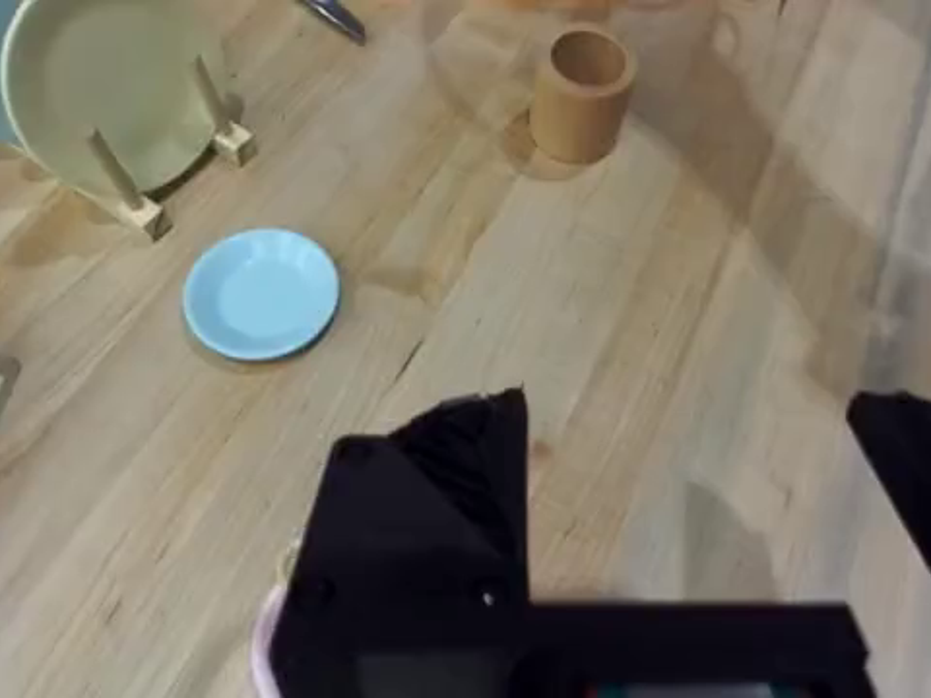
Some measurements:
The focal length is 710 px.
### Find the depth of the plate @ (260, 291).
around 375 millimeters

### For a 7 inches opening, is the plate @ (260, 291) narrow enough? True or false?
true

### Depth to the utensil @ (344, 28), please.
around 464 millimeters

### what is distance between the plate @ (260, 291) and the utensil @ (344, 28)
around 203 millimeters

